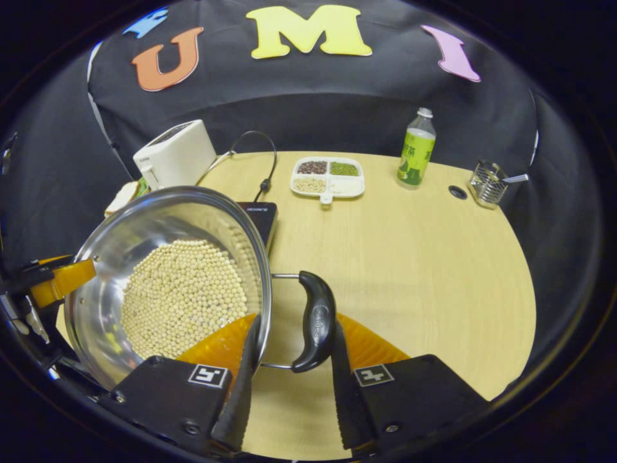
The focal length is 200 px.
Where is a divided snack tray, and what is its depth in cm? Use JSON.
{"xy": [343, 185], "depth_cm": 41.2}
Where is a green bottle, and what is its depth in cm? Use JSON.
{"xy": [420, 136], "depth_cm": 29.2}
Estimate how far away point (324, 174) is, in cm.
43.5
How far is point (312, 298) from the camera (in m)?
0.13
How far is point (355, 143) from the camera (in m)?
0.59
